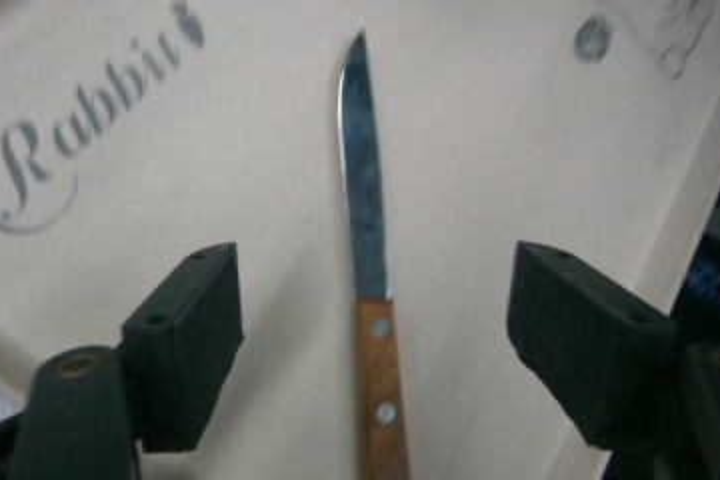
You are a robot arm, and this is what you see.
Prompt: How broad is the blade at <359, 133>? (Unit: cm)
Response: Approximately 1.4 cm.

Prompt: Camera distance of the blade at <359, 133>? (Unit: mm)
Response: Approximately 170 mm.

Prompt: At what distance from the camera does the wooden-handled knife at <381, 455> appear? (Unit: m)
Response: Approximately 0.141 m.

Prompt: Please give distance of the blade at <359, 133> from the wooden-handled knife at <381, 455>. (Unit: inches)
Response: Approximately 4.6 in.

